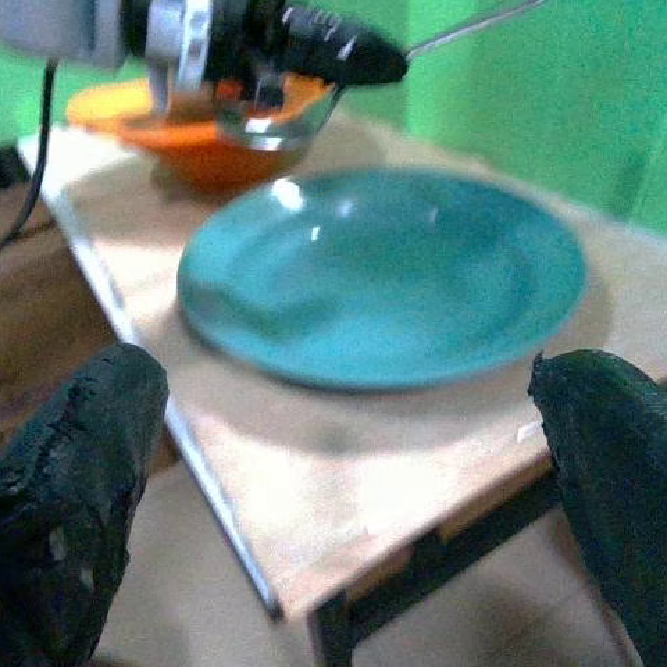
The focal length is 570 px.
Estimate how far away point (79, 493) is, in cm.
6.7
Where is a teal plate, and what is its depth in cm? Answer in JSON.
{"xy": [385, 278], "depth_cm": 34.4}
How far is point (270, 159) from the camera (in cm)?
46.4
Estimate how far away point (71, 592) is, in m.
0.065
